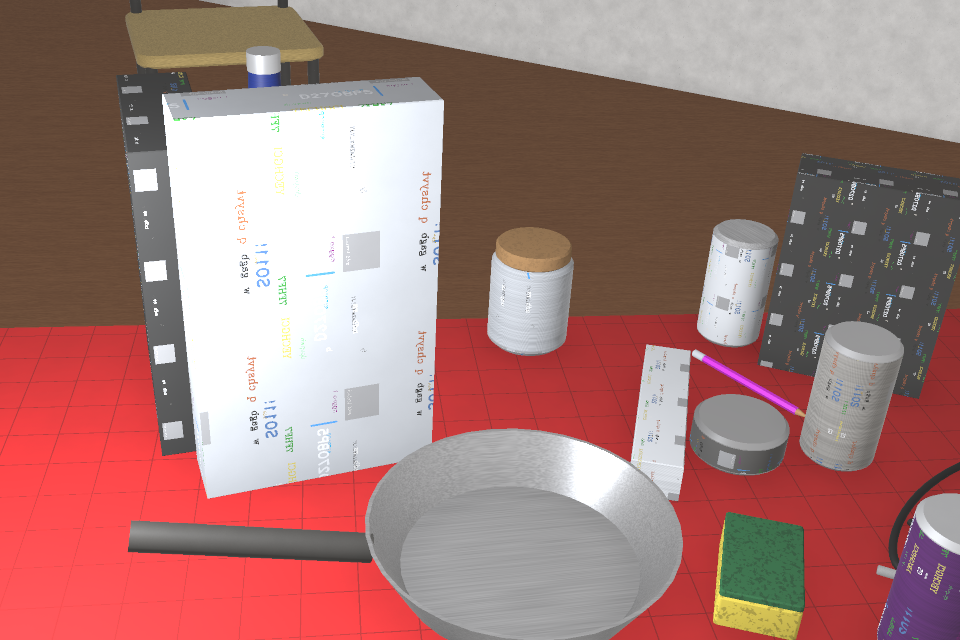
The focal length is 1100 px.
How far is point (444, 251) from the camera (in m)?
2.757
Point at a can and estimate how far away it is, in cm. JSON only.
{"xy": [739, 434], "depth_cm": 96.2}
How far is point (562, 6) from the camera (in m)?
4.042
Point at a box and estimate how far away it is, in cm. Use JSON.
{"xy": [307, 274], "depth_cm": 83.5}
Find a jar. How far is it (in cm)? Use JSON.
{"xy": [530, 291], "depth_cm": 107.9}
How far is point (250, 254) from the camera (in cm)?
80.9
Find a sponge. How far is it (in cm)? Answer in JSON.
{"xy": [760, 576], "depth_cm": 80.6}
